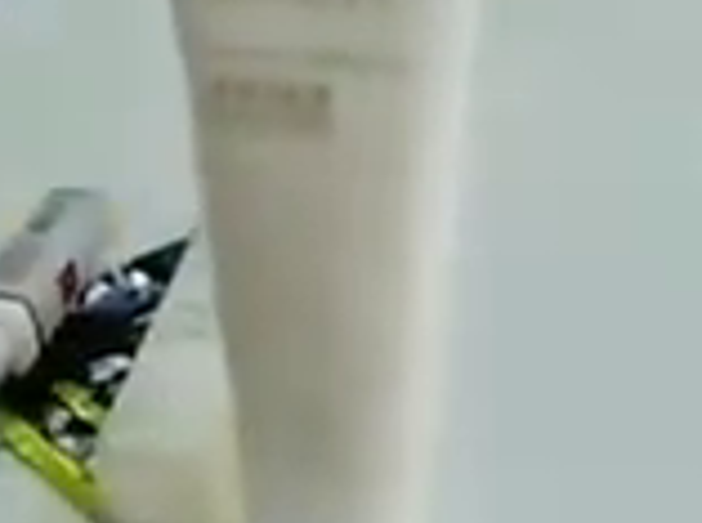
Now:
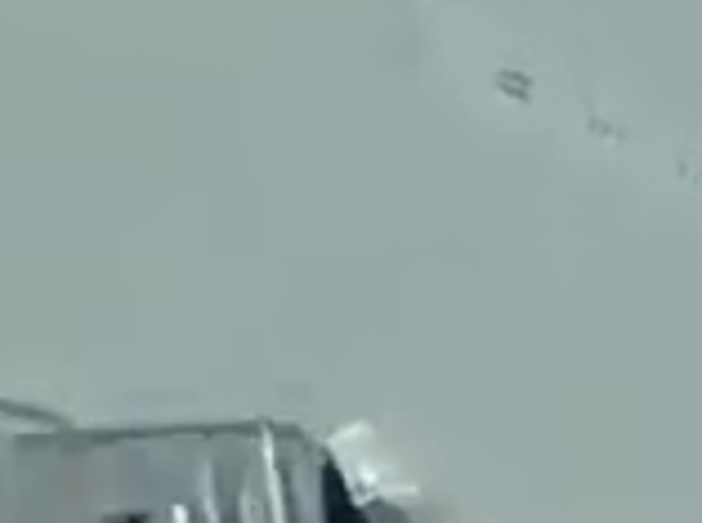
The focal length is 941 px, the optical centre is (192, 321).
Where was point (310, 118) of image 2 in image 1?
hidden
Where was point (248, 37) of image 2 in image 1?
hidden
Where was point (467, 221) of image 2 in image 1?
hidden
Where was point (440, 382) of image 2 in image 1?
hidden
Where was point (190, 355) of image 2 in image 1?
[170, 206]
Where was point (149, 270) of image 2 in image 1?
[154, 184]
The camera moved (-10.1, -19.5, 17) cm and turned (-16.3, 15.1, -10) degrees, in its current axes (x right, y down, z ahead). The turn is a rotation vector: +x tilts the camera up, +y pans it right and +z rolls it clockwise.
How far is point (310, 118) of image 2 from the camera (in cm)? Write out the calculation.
Match in image 1: hidden, so can't triangulate
Estimated depth ≈ 29.9 cm
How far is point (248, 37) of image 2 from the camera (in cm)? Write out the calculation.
Match in image 1: hidden, so can't triangulate
Estimated depth ≈ 32.4 cm
